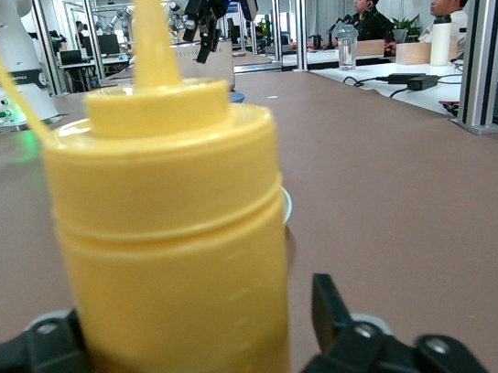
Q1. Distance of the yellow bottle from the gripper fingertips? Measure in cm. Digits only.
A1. 10.3

